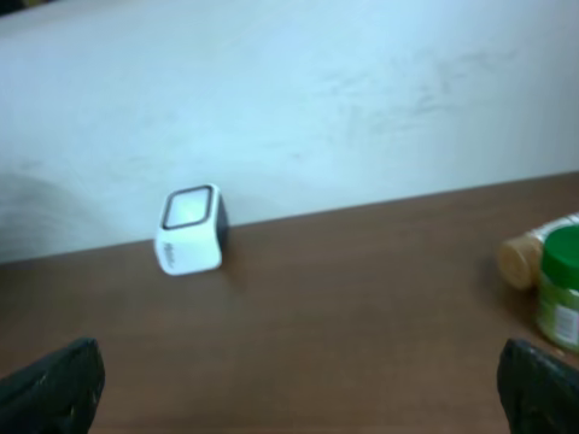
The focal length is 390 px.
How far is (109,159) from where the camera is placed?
64.8 cm

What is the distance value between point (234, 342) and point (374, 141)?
1.178 feet

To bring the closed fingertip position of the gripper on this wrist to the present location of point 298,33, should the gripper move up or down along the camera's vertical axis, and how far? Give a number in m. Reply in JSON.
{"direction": "up", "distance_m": 0.288}

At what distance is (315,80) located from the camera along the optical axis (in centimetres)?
56.2

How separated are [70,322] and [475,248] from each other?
52.0cm

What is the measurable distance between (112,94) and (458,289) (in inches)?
21.85

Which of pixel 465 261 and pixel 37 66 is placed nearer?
pixel 465 261

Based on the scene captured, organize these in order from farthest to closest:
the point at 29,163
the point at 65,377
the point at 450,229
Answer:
the point at 29,163 → the point at 450,229 → the point at 65,377

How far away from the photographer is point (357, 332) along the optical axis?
14.88 inches

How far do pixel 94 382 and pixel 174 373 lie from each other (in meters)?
0.320

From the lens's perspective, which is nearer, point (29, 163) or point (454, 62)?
point (454, 62)

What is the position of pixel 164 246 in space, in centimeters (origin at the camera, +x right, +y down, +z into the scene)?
(-17.0, 4.0, 53.6)

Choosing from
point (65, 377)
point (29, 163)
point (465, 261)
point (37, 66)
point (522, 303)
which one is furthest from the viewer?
point (29, 163)

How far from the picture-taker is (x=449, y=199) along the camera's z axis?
584 mm

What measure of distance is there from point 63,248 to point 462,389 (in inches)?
28.03

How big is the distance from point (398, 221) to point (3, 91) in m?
0.642

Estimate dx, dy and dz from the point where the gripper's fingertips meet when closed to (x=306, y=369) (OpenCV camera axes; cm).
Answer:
(1.5, 10.2, 25.6)

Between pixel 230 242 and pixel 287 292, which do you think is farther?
pixel 230 242

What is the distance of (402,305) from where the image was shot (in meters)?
0.397

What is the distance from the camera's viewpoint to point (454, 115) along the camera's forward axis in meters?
0.563

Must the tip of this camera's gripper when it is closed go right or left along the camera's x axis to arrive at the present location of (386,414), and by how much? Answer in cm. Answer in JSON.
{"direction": "right", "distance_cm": 7.2}

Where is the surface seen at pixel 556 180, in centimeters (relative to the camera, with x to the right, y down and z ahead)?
(39.2, -5.4, 56.3)

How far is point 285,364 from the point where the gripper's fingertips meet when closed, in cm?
28.7

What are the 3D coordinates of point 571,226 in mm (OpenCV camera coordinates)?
(229, 7, 312)

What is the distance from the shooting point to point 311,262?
1.678 ft

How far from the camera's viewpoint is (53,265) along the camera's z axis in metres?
0.694

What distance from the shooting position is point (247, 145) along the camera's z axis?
24.13 inches
